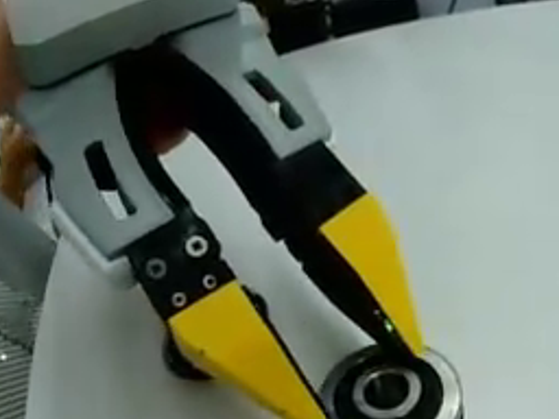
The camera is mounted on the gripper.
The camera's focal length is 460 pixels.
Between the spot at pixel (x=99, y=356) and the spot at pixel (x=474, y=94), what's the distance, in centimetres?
31.4 cm
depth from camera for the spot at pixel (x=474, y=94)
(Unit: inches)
13.0 in
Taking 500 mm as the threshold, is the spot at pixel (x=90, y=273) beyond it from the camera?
No
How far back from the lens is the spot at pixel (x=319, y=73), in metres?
0.478 m
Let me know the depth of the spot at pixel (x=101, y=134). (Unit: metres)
0.123 m
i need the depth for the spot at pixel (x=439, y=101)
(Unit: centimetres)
33.4 cm
